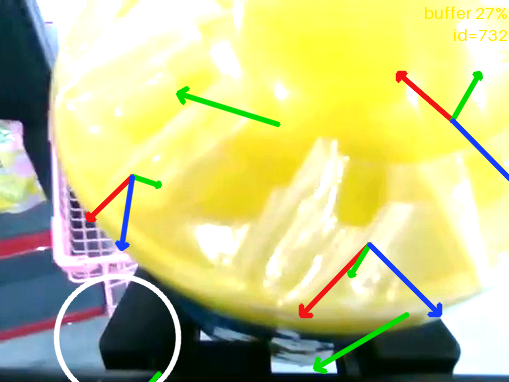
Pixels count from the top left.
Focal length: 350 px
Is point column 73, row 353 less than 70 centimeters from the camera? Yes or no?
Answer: No
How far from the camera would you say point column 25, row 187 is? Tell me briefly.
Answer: The camera is 63.3 centimeters from point column 25, row 187.
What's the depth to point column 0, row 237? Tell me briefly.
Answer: Estimated at 65.5 centimeters.
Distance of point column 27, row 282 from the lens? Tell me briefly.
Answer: I'd estimate 97.8 centimeters.
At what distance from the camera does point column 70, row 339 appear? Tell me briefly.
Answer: The depth is 100.8 centimeters.
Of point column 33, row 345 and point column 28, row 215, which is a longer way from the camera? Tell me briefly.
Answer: That would be point column 33, row 345.
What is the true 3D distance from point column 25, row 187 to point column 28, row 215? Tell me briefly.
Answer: It's about 8.6 centimeters.
